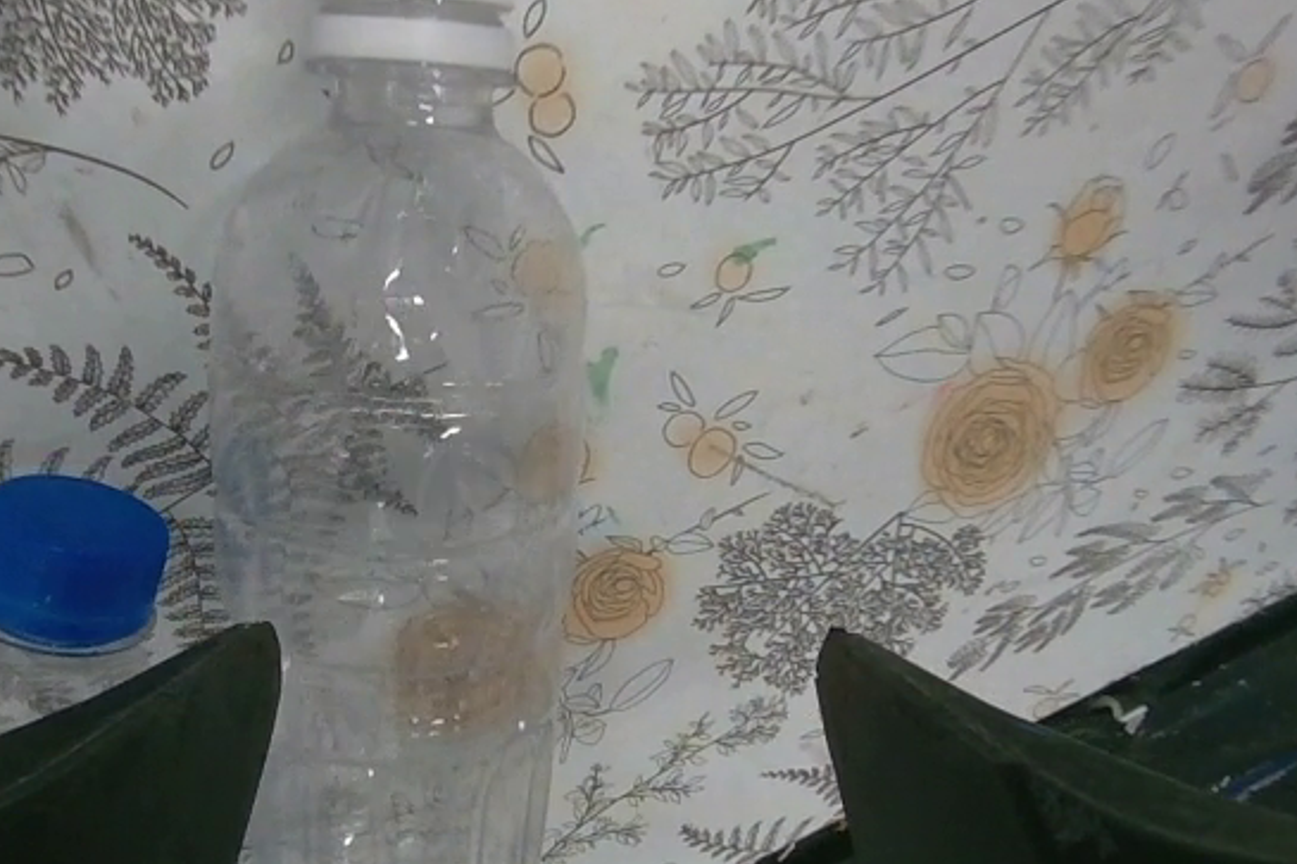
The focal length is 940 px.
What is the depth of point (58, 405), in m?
0.18
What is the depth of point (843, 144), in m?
0.20
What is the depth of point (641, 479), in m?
0.22
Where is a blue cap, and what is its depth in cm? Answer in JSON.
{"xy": [70, 553], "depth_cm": 15.0}
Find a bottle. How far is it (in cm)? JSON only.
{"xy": [398, 398], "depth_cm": 19.7}
